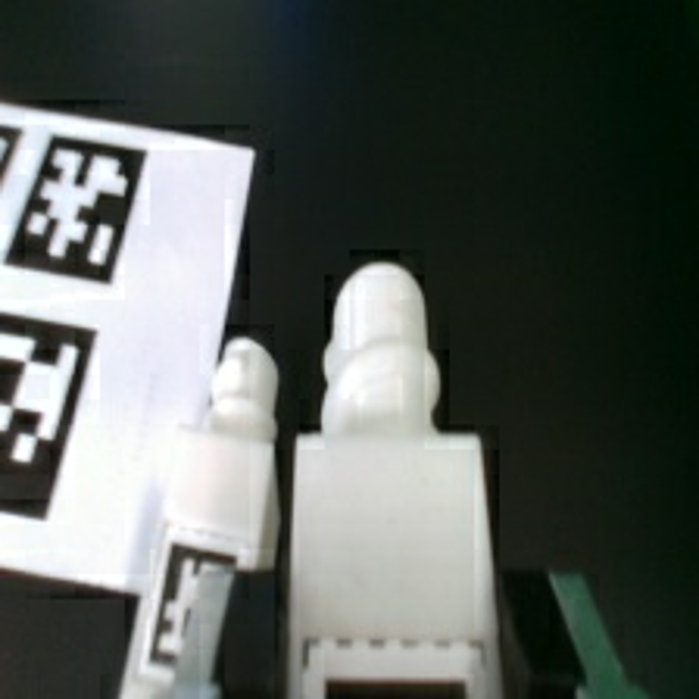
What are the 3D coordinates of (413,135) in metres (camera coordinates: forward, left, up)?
(0.256, -0.031, 0.061)

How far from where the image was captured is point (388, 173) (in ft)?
0.804

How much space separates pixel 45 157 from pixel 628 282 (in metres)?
0.276

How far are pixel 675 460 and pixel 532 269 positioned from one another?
7.2 centimetres

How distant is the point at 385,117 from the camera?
260mm

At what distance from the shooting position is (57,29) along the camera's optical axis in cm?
26.9

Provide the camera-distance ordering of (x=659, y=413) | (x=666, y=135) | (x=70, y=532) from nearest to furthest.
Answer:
(x=70, y=532), (x=659, y=413), (x=666, y=135)

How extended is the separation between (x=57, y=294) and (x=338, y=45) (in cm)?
15.9

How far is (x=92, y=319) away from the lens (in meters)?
0.204

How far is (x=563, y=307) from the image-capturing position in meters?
0.221

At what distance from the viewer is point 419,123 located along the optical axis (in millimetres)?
259

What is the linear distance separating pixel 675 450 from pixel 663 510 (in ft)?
0.061

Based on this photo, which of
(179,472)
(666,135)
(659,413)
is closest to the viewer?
(179,472)

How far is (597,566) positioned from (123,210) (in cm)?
21.5

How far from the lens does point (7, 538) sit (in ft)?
0.560

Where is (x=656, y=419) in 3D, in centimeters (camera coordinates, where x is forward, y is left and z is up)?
(20.4, -12.4, -1.8)

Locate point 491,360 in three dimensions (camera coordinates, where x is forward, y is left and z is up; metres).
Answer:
(0.209, -0.058, -0.004)

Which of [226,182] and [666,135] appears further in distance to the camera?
[666,135]

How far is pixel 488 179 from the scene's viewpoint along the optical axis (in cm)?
24.7

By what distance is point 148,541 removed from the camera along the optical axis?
172mm

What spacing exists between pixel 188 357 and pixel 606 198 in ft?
0.668

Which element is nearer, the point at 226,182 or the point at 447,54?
the point at 226,182

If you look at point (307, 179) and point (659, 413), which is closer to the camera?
point (659, 413)
